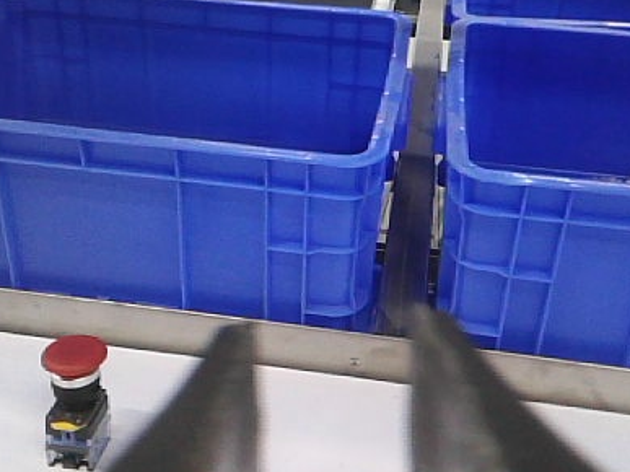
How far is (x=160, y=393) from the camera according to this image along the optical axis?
59.0 cm

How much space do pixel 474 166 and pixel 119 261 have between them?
0.278 m

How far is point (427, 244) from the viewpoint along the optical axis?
70.0 cm

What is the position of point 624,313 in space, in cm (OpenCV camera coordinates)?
(21.4, 5.3, 56.5)

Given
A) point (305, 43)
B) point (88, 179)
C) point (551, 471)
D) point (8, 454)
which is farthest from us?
point (305, 43)

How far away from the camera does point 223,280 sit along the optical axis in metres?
0.612

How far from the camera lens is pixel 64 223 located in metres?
0.606

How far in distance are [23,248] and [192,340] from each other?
14.9cm

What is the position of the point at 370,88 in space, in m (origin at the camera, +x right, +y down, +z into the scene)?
(0.058, -0.153, 0.824)

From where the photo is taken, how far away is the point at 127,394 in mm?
586

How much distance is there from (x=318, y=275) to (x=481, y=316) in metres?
0.121

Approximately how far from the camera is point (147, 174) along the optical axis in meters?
0.563

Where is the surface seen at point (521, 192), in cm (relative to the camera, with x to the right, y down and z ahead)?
(13.5, -2.8, 52.3)

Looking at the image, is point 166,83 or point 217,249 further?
point 166,83

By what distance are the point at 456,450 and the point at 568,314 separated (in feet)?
1.694

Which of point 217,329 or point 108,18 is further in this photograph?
point 108,18

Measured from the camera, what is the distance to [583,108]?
79.9cm

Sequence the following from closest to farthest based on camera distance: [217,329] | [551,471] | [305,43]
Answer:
1. [551,471]
2. [217,329]
3. [305,43]

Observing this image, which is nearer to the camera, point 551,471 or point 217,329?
point 551,471

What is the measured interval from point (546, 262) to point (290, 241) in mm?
178

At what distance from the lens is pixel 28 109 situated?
86.9 cm

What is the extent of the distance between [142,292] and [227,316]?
0.070m

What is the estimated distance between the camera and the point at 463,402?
89 millimetres
